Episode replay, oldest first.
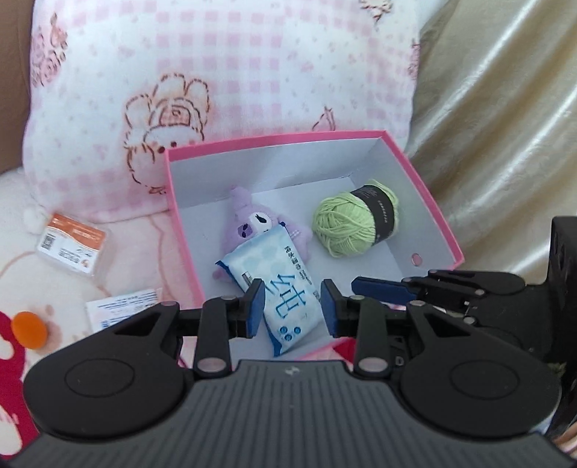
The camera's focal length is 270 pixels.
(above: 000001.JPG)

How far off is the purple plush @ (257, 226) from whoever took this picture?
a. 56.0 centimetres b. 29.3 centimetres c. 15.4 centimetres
b. 29.3 centimetres
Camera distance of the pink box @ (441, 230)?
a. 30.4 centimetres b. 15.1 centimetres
a. 30.4 centimetres
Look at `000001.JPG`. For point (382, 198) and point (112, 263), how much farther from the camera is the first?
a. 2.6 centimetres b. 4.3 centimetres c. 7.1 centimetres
c. 7.1 centimetres
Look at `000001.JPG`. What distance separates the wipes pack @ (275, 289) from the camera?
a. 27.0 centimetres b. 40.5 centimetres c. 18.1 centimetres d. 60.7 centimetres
a. 27.0 centimetres
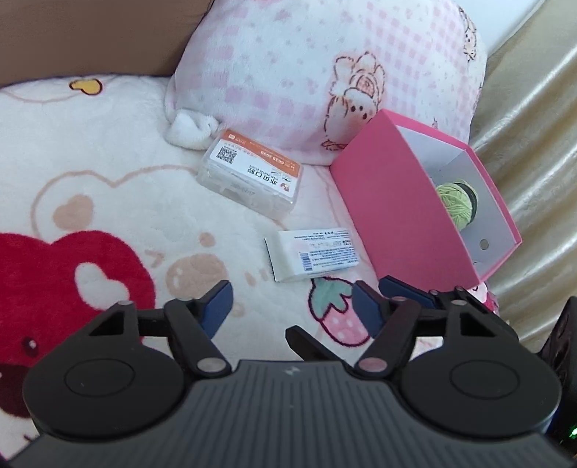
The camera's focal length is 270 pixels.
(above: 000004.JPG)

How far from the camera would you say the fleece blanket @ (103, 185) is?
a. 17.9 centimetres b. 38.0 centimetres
a. 17.9 centimetres
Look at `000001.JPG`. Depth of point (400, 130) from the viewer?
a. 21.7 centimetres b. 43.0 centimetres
b. 43.0 centimetres
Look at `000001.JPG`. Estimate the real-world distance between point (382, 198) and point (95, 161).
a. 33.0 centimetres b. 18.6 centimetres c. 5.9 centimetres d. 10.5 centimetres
a. 33.0 centimetres
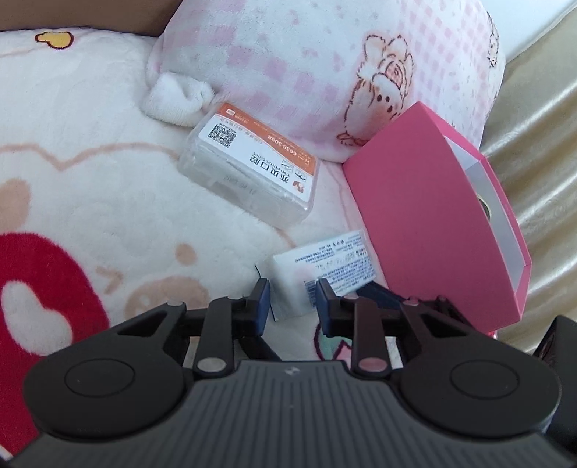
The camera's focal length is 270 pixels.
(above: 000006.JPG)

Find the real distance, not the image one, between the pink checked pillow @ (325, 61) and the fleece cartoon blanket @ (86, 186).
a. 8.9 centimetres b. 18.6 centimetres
b. 18.6 centimetres
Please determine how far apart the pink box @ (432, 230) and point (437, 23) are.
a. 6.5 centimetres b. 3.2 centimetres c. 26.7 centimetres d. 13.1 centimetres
c. 26.7 centimetres
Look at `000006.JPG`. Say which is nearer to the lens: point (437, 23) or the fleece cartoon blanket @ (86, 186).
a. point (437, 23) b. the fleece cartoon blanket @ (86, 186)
b. the fleece cartoon blanket @ (86, 186)
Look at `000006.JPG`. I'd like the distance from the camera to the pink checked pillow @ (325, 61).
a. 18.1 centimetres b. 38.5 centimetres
a. 18.1 centimetres
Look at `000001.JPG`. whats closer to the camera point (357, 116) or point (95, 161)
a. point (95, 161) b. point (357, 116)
a. point (95, 161)
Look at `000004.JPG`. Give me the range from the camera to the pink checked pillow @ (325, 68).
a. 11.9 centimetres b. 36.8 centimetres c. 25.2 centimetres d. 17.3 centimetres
c. 25.2 centimetres
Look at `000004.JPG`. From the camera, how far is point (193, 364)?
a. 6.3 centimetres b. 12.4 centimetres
a. 6.3 centimetres
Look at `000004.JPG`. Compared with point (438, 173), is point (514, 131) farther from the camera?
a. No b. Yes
b. Yes
